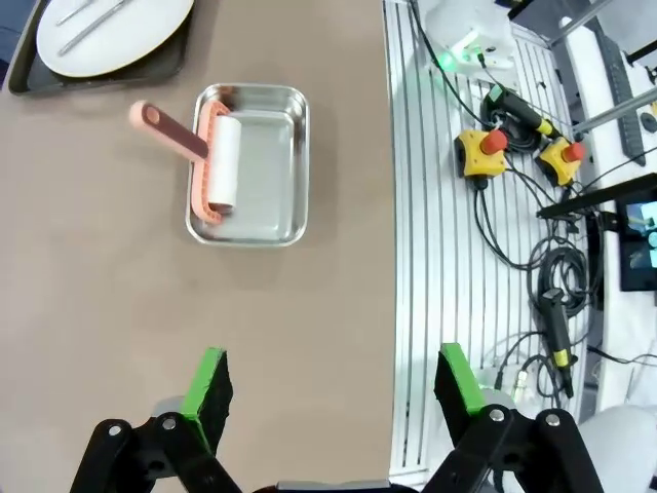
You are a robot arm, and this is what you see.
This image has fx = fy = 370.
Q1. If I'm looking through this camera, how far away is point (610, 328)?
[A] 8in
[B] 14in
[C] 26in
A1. [C]

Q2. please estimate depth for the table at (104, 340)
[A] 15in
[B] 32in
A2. [A]

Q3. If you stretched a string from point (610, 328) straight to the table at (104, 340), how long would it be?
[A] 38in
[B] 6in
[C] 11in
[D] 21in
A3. [A]

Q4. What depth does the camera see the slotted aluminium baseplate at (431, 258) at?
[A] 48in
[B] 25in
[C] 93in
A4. [B]

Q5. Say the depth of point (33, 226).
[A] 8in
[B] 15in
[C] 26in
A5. [B]

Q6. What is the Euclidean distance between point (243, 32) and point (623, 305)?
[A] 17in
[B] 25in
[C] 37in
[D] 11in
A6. [C]

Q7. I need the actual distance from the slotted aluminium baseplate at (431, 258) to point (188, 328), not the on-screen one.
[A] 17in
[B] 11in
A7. [A]

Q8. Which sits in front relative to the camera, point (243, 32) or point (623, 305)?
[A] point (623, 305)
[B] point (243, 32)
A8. [B]

